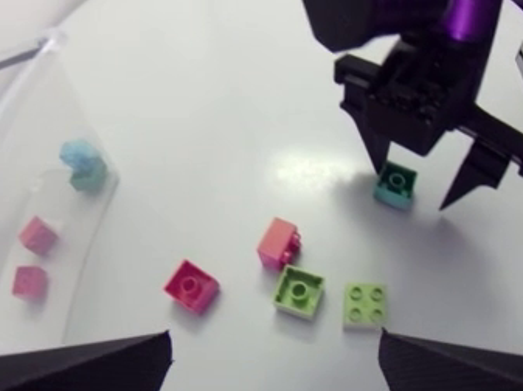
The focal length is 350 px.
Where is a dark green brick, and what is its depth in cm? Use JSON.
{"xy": [396, 185], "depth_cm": 29.2}
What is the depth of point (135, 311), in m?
0.291
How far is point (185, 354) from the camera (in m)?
0.272
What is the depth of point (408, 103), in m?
0.165
